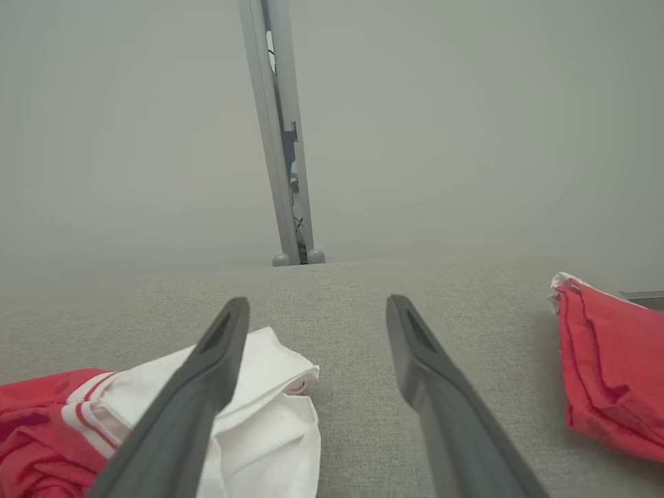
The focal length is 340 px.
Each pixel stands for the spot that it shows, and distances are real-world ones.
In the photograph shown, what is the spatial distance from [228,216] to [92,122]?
292 millimetres

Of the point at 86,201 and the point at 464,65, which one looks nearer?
the point at 464,65

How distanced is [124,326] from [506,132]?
2.204ft

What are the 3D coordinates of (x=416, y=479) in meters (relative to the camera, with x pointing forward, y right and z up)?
(0.192, 0.050, -0.136)

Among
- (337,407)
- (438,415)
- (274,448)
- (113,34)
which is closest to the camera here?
(438,415)

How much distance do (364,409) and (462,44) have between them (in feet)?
1.941

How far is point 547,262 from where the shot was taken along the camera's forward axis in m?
0.415

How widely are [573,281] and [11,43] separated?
2.840 feet

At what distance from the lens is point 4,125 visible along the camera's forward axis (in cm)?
60.3

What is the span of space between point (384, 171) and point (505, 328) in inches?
16.96

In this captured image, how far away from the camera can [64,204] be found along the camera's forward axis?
673 mm

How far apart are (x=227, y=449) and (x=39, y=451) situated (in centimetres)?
9.3

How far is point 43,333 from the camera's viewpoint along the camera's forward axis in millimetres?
336

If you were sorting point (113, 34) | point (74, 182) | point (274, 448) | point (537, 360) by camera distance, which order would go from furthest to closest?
point (74, 182) → point (113, 34) → point (537, 360) → point (274, 448)

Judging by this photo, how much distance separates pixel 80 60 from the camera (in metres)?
0.570

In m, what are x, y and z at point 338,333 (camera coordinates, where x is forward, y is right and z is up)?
(0.309, 0.006, -0.077)

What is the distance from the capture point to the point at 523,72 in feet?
1.965

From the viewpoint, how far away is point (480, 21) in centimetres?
56.9

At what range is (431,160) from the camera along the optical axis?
0.664m

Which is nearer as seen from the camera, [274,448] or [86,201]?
[274,448]

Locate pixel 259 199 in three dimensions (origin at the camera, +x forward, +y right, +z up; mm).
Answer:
(692, -147, 98)

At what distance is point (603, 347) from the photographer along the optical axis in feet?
0.720
